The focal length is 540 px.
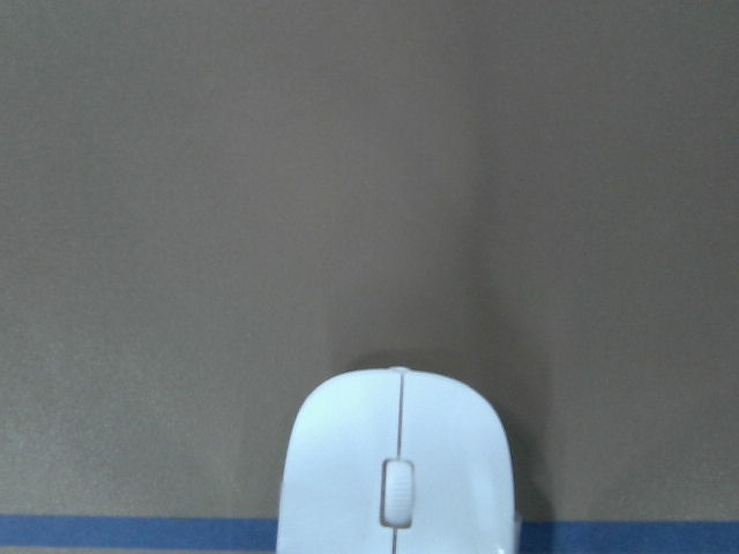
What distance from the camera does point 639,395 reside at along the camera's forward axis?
148mm

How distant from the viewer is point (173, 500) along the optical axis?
0.157m

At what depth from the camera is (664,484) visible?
15.0 centimetres

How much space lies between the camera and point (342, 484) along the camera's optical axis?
5.06 inches

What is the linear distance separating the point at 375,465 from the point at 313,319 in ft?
0.143

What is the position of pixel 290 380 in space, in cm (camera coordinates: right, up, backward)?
(-2.2, -2.9, -15.2)

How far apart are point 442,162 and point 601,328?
63 mm

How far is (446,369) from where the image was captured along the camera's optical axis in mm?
150

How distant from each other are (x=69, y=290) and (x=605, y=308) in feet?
0.493

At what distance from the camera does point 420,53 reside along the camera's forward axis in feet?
0.463

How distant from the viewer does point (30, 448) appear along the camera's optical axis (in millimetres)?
159

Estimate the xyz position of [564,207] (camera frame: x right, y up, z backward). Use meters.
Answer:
(0.052, 0.019, -0.144)

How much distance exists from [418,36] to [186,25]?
0.204 ft

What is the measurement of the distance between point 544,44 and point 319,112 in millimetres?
62

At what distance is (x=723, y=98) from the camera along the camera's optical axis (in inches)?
5.45

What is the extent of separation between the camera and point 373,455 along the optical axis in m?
0.129

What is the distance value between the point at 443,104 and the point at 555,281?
0.185 feet

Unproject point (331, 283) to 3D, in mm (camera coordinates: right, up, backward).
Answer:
(-10, -1, -149)
